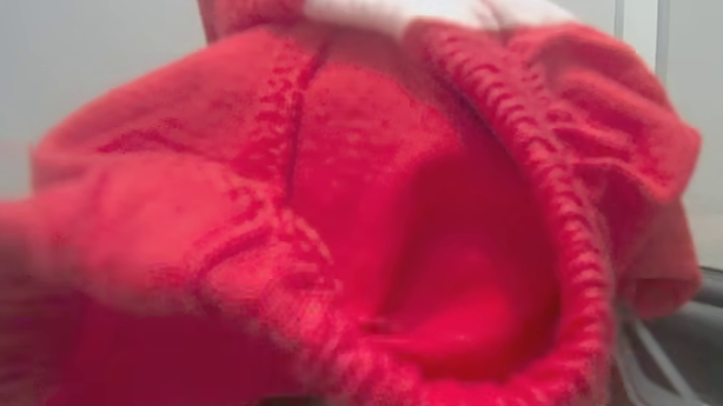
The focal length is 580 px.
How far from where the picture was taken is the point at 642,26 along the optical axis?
1183 millimetres

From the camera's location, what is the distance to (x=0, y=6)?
59.0 centimetres

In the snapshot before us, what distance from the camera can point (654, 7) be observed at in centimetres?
119.3

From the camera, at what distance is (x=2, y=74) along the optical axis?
601 millimetres
